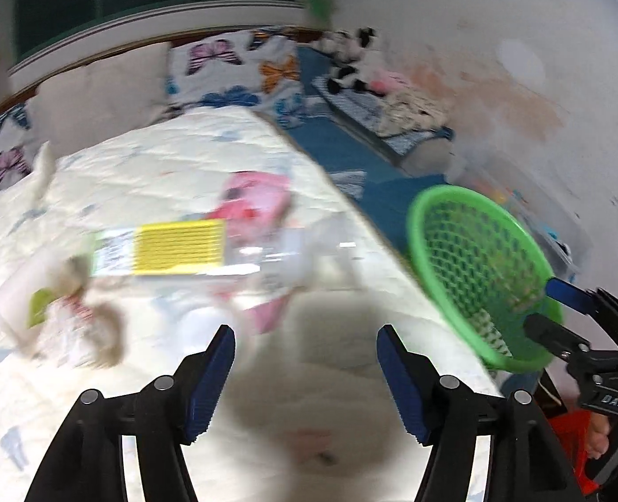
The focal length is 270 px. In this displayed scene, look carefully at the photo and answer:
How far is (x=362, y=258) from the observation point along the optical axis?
24.2 cm

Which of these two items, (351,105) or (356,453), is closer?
(356,453)

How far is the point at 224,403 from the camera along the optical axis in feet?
0.491

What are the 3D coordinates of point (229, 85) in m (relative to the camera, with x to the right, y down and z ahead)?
(-0.296, -0.630, 0.866)

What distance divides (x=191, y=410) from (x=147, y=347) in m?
0.133

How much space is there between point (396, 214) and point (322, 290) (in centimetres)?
61.6

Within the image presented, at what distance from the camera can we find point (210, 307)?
0.194 metres

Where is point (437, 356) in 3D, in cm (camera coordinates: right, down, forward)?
(10.2, 8.2, 18.6)

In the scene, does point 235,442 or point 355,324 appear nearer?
point 235,442

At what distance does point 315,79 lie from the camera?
1123mm

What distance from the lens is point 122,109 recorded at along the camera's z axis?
70.8cm

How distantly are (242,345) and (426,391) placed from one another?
0.138 metres

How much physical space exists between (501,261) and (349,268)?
0.310 m

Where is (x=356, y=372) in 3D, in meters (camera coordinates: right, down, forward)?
(0.033, 0.084, 0.175)

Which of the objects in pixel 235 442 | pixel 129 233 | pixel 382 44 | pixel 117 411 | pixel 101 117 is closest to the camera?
pixel 117 411

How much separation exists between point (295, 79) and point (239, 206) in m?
1.059

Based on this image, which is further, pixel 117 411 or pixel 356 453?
pixel 356 453

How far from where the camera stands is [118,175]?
29.1 cm

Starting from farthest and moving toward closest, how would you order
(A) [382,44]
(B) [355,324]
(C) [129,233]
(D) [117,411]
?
1. (A) [382,44]
2. (B) [355,324]
3. (C) [129,233]
4. (D) [117,411]

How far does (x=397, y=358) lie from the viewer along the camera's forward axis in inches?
3.51

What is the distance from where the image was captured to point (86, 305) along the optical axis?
0.173 metres

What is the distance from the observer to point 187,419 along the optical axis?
2.36 inches

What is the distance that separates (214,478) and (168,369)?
81mm
